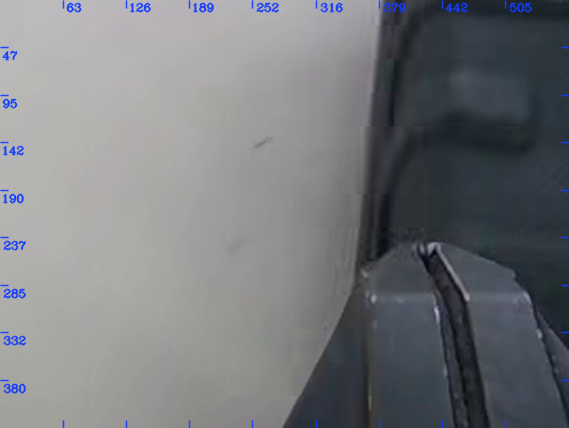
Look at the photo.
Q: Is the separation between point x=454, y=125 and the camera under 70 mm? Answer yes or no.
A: no
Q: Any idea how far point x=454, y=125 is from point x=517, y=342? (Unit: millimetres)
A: 98 mm
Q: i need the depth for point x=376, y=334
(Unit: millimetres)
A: 69 mm
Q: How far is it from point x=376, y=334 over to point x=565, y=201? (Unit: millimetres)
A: 88 mm
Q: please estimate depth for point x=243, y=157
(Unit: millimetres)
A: 232 mm
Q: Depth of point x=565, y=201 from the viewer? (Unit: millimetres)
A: 145 mm
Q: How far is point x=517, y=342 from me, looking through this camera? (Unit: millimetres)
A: 69 mm
